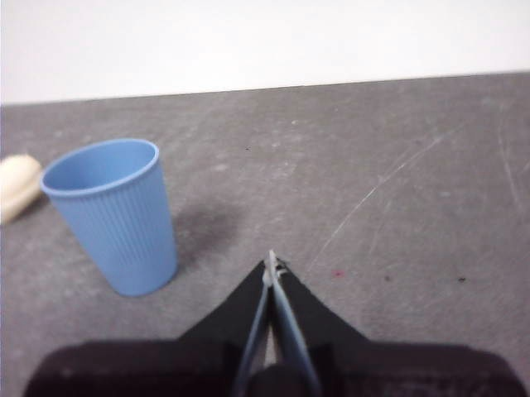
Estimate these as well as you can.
- L/R offset to the cup (m): left: 0.104
- viewer distance to the cup (m): 0.246
